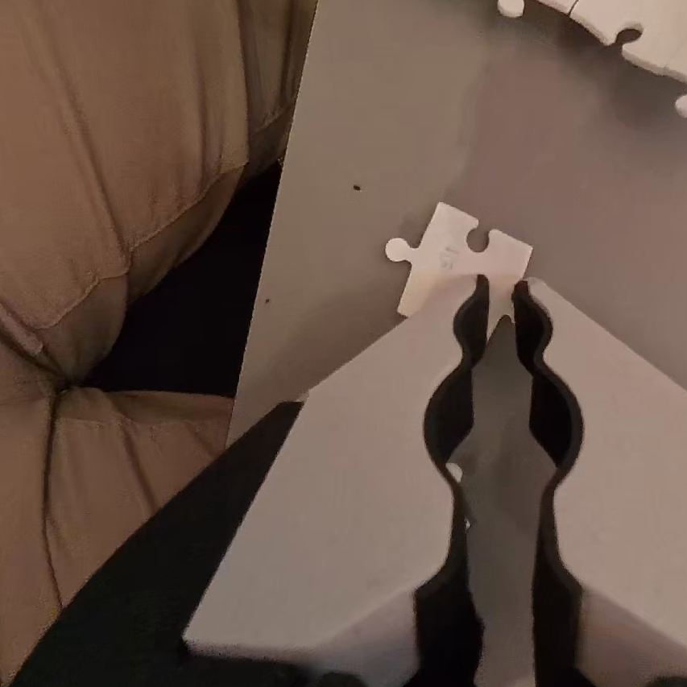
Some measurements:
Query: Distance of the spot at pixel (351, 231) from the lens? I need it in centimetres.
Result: 16.5 centimetres
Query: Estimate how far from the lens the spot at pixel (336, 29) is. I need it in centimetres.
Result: 16.4 centimetres
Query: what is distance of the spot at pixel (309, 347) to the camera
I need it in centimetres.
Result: 17.0 centimetres
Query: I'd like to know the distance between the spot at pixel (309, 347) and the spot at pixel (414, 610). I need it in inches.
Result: 4.2 inches
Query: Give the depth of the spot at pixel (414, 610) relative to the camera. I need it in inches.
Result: 2.7 inches
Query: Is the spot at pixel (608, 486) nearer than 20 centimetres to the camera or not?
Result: yes
